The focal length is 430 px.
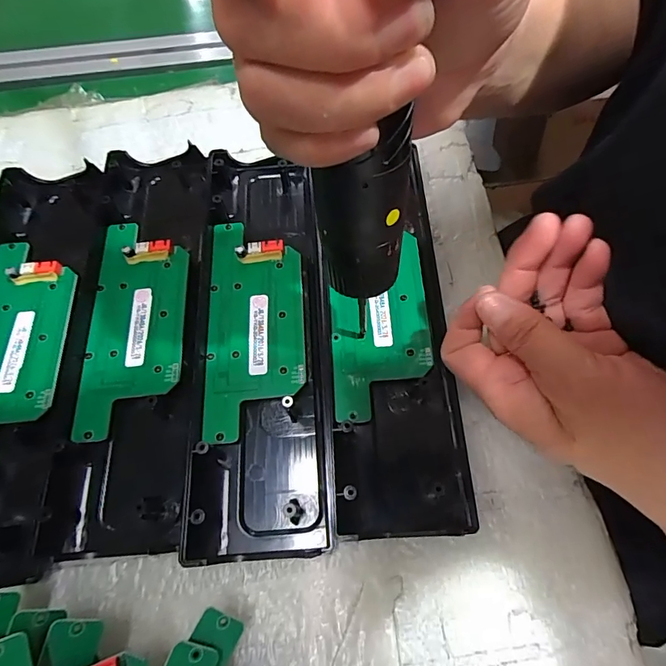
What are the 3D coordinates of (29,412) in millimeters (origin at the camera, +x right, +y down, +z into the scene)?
(-161, 42, 229)

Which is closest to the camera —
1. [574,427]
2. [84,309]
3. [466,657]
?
[574,427]

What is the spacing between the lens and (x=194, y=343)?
0.241 meters

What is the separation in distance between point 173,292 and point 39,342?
3.12 inches

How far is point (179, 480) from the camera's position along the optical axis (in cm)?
21.4

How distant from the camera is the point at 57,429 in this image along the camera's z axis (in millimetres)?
225

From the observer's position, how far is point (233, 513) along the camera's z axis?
0.210 m

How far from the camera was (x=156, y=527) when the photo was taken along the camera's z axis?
0.680 ft

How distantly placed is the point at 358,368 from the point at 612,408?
0.386 feet

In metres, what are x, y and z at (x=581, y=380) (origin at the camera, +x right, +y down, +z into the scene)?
(0.093, 0.018, 0.157)

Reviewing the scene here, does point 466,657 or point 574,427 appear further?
point 466,657

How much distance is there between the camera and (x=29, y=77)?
0.373m

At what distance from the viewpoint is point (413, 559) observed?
0.199m

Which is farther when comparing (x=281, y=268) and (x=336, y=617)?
(x=281, y=268)

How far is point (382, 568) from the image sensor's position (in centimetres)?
19.9

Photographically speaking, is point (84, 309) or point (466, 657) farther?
point (84, 309)

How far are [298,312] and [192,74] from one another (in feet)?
0.836

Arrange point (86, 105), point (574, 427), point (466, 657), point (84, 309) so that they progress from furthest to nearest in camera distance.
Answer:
point (86, 105), point (84, 309), point (466, 657), point (574, 427)

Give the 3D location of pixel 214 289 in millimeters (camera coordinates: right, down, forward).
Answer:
(-70, -26, 256)

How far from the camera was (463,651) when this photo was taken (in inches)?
7.18

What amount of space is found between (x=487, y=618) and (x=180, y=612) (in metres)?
0.139

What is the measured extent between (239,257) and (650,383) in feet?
0.698

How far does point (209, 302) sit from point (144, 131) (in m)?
0.168
